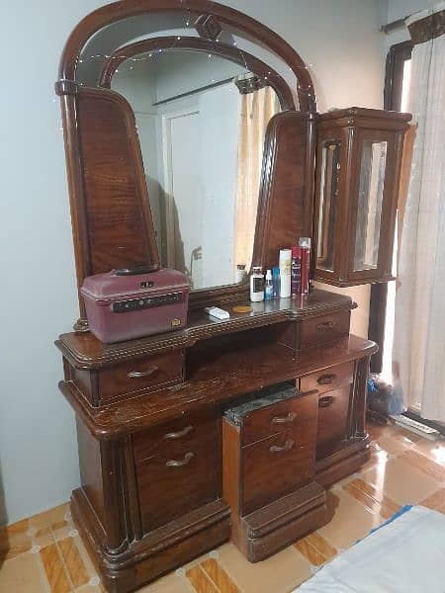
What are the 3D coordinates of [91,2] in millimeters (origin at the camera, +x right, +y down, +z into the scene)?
(-414, -930, 1391)

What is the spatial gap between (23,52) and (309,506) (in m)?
1.76

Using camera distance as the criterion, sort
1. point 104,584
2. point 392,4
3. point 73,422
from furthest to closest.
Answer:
point 392,4, point 73,422, point 104,584

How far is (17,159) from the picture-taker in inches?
54.0

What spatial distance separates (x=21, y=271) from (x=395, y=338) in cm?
180

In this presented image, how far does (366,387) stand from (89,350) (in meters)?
1.20

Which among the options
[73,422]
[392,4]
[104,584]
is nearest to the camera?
[104,584]

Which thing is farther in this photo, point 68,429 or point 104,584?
point 68,429

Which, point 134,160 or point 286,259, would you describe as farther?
point 286,259

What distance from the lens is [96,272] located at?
148 cm

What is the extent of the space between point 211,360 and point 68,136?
893 mm

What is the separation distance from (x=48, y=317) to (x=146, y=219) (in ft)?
1.57

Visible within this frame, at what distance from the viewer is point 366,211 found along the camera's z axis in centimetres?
185

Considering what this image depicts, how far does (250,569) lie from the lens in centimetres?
146

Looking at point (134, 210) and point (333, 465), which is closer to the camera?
point (134, 210)

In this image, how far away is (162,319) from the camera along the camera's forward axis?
55.1 inches

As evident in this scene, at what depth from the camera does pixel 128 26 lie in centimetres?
145

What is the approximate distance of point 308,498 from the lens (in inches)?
62.1

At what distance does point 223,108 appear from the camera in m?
1.68

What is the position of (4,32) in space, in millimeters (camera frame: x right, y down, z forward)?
(-641, -778, 1294)

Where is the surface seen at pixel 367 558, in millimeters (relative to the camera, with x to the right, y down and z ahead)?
(299, 541, 907)

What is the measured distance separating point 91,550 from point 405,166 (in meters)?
2.09

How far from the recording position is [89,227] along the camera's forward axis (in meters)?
1.44
